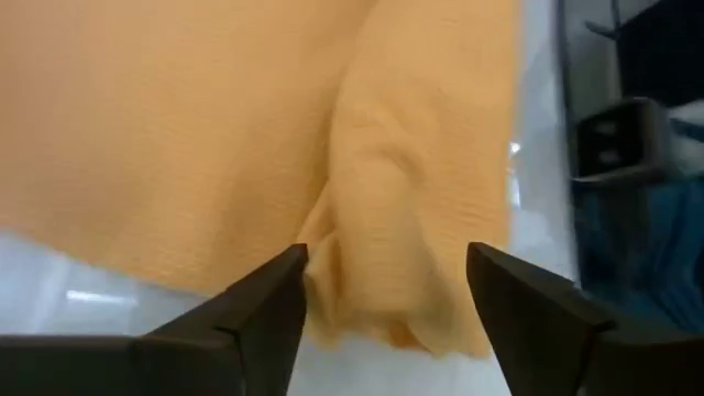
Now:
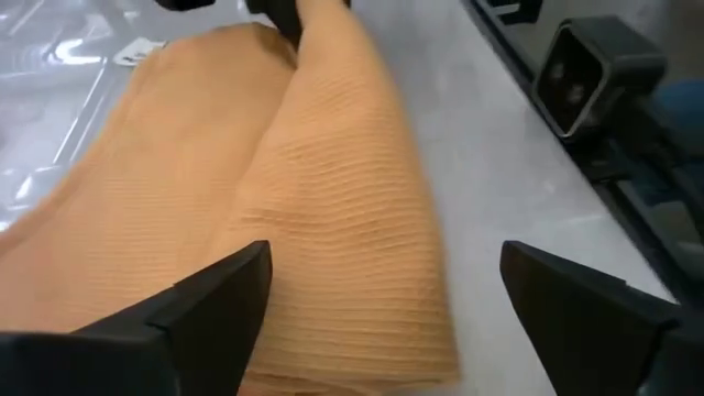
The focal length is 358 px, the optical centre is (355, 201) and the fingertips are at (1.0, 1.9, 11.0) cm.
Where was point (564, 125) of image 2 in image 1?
[582, 172]
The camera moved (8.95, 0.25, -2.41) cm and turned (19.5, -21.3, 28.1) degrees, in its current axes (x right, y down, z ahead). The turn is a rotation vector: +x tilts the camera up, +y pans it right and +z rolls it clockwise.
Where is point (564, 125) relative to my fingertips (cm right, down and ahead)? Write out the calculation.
Match in image 1: (582, 172)
Lens distortion: small
Corrected for the turn = (582, 172) rotated by (-19.5, 21.3, -28.1) degrees = (792, 121)
Shift in x = 792 - 564 = 228 px
Pixels from centre = 792 - 355 = 437 px
Depth = (focal length · move right - pixels from centre · move ahead) / shift = (358 · 8.95 - 437 · (-2.41)) / 228 = (3204.1 - (-1053.17)) / 228 = 4257.27 / 228 = 18.7 cm
Right of the camera ≈ 11.1 cm
Down from the camera ≈ -4.0 cm
Offset = (right, down, depth) - fingertips = (11.1, -4.0, 18.7) - (1.0, 1.9, 11.0) = (10.1, -5.9, 7.7) cm
If I closed now, would that point be between the fingertips? no
